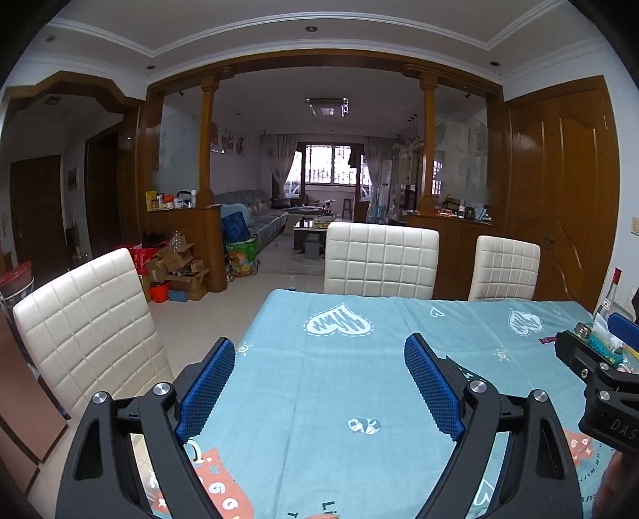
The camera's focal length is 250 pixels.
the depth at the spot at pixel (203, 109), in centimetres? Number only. 179.3
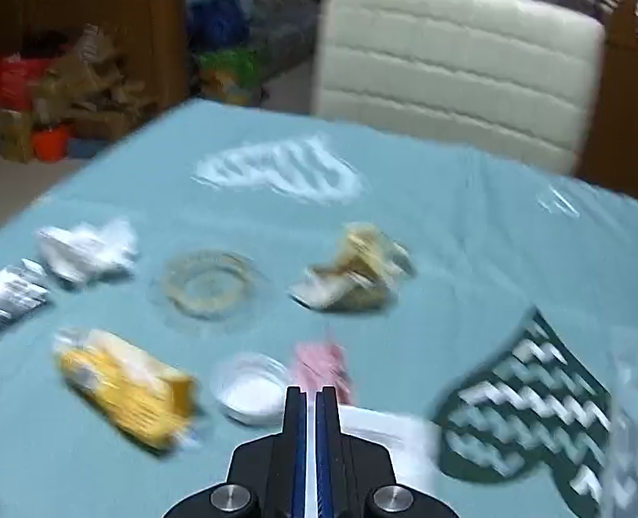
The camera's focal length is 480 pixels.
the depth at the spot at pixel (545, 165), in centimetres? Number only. 63.6
